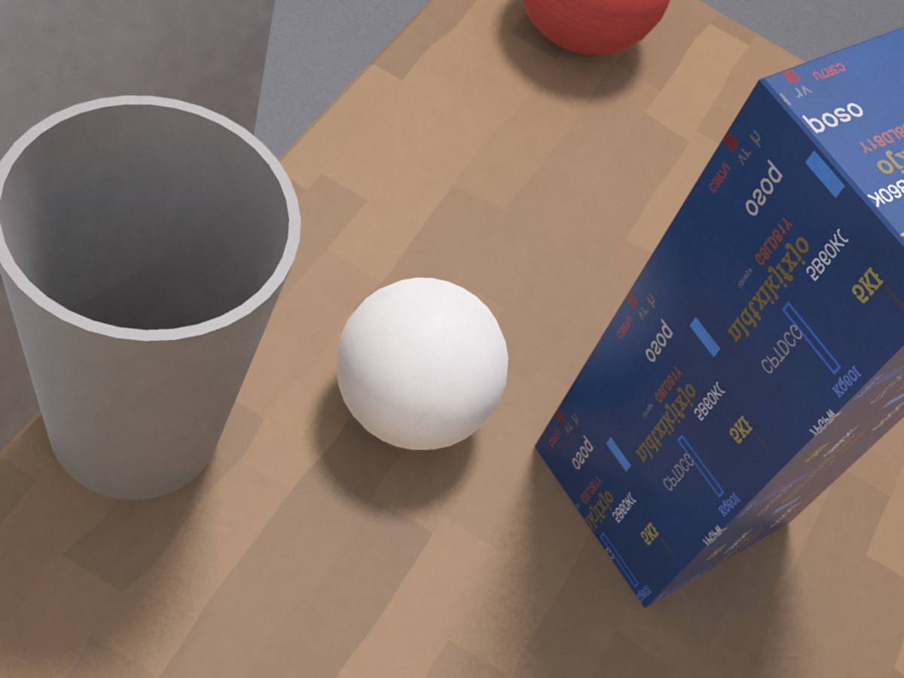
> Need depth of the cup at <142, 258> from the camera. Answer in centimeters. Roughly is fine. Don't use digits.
forty centimetres
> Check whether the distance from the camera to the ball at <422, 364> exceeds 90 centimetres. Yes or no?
no
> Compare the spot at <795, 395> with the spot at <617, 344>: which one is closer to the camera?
the spot at <795, 395>
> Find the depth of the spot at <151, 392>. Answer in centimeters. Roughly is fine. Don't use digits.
thirty-four centimetres
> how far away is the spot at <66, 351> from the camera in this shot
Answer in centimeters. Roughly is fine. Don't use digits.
thirty-two centimetres
